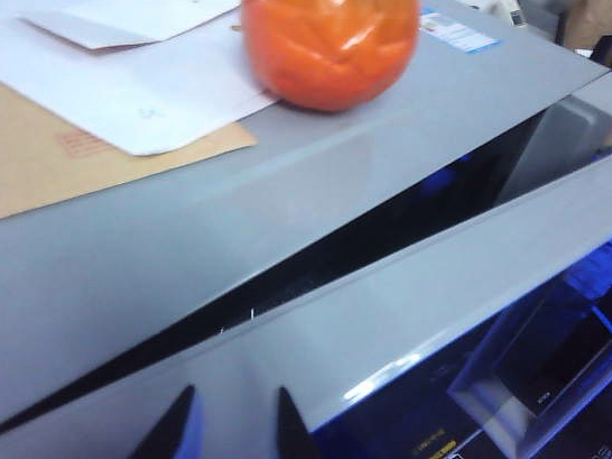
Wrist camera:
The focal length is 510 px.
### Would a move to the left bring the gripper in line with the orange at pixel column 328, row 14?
no

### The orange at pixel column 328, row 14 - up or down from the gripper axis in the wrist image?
Camera frame says up.

